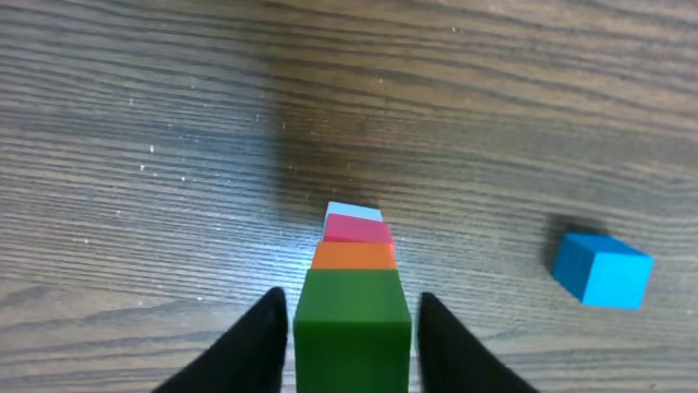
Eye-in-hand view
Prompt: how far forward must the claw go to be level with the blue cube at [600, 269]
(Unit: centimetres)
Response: approximately 5.3 centimetres

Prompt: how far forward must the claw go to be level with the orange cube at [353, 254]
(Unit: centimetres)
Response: approximately 1.7 centimetres

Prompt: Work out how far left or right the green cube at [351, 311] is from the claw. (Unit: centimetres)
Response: right by 0.1 centimetres

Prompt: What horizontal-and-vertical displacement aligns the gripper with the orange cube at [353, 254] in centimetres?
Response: right by 0.1 centimetres / up by 0.6 centimetres

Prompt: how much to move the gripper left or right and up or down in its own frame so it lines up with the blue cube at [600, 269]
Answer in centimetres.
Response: right by 11.1 centimetres / down by 2.7 centimetres

